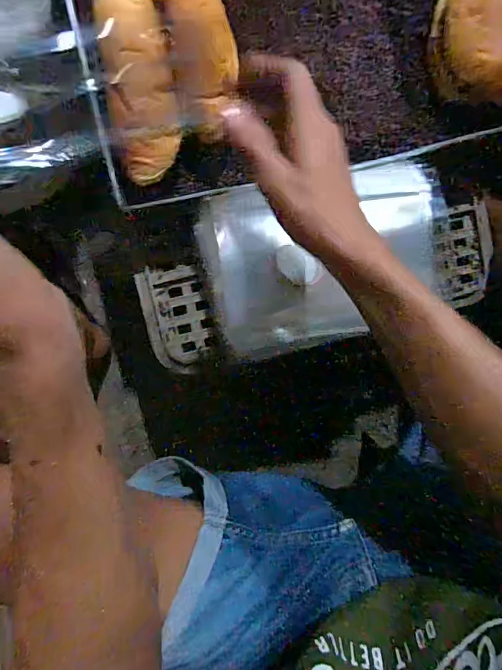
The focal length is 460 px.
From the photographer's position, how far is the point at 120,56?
383 mm

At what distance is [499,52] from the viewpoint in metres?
0.435

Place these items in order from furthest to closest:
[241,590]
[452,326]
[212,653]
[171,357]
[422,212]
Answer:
[171,357], [422,212], [241,590], [212,653], [452,326]

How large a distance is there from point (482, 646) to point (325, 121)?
1.059 ft

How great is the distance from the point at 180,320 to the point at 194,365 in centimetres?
5.3

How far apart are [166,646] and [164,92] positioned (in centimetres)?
44.8

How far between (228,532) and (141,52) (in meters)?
0.422

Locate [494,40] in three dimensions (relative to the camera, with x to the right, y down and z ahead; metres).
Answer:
(0.229, -0.278, 0.433)

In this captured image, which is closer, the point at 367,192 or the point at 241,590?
the point at 241,590

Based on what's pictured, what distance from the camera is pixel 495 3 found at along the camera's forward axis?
432 mm

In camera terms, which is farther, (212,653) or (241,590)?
(241,590)

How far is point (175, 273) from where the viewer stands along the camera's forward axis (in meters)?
0.510

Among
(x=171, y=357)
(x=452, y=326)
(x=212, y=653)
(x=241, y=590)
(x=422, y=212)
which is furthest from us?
(x=171, y=357)

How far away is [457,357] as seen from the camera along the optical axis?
0.971 feet

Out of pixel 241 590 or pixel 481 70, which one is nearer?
pixel 241 590

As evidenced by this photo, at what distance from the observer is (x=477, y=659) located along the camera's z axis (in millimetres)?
240

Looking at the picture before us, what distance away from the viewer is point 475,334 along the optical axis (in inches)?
11.62

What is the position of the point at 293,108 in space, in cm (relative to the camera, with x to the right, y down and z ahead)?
(2.8, -14.8, 30.0)

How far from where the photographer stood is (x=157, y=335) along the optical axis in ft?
1.667

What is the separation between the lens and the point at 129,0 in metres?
0.382

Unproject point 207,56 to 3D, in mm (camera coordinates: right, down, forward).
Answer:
(-38, -242, 400)

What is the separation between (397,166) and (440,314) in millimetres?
216

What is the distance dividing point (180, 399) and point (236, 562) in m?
0.175
